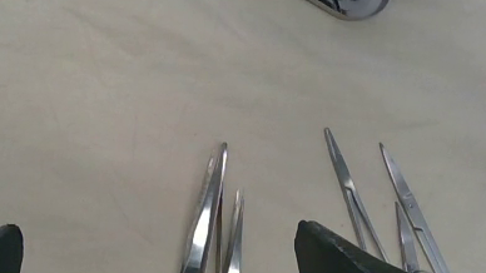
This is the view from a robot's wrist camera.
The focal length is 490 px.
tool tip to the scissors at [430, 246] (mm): 261
